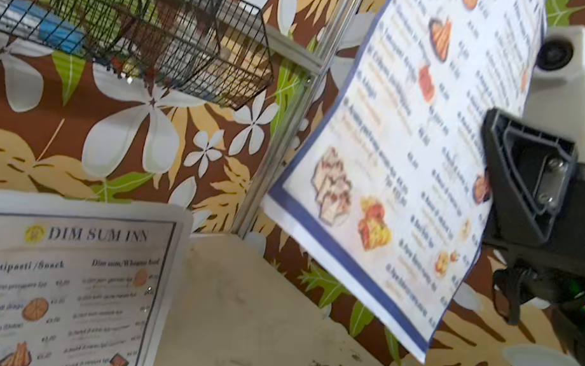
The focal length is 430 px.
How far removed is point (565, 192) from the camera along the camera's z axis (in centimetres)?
27.6

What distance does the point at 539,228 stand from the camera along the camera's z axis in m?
0.265

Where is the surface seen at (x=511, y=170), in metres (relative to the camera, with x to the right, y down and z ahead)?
(0.114, -0.007, 0.247)

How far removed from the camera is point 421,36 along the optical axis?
192mm

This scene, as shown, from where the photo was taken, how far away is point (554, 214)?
26.6 cm

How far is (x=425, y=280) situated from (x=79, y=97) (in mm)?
490

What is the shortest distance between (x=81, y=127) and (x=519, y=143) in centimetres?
51.5

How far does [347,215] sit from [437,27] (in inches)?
3.59

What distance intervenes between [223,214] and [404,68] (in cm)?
79.6

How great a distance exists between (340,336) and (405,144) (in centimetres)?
65.4

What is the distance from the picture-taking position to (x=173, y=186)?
76.4cm

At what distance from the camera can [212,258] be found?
78.9 cm

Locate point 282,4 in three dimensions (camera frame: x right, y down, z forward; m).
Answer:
(-0.022, -0.300, 0.754)

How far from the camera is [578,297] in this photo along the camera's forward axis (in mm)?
337

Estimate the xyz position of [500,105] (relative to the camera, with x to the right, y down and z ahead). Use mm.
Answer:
(107, -39, 243)

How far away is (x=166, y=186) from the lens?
74.9cm

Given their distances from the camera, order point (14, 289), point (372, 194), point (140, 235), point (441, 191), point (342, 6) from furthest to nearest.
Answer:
1. point (342, 6)
2. point (140, 235)
3. point (14, 289)
4. point (441, 191)
5. point (372, 194)

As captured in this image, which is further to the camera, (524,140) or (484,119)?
(524,140)

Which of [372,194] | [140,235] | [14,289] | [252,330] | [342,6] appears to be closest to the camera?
[372,194]

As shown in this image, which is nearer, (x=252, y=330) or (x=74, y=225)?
(x=74, y=225)

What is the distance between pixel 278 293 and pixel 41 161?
0.463 m

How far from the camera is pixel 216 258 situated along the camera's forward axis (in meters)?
0.791

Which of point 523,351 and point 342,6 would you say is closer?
point 523,351
